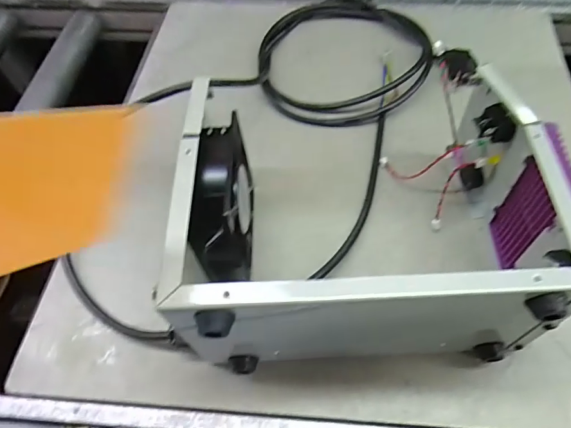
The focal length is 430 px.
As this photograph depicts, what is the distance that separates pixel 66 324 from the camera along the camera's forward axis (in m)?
0.433

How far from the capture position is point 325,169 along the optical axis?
0.495 meters

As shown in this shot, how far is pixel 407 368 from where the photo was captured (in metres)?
0.379

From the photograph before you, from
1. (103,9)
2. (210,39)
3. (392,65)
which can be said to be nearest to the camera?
(392,65)

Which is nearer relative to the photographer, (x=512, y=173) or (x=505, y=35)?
(x=512, y=173)

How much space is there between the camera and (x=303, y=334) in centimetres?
37.1

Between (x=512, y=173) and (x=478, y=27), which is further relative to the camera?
(x=478, y=27)

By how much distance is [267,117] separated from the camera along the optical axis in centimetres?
53.6

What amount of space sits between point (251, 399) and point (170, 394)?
0.242ft

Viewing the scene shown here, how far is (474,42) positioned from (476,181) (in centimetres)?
29.7

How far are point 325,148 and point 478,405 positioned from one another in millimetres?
312

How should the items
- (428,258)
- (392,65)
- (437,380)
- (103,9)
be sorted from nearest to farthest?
(437,380), (428,258), (392,65), (103,9)

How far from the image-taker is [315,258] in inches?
17.20

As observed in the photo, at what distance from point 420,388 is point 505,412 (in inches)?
2.95

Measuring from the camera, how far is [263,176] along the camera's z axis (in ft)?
1.611

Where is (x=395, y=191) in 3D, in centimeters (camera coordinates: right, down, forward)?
(12.5, -2.6, 47.5)

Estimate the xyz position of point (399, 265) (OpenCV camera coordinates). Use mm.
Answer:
(118, 53, 430)

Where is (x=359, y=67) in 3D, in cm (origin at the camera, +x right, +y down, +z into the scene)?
(10.2, -20.3, 58.1)

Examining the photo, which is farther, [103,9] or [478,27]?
[103,9]

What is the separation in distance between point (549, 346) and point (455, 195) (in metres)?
0.181

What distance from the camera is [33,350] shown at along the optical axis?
0.422m

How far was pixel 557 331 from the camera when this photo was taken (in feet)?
1.244

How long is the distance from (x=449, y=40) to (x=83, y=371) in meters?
0.636
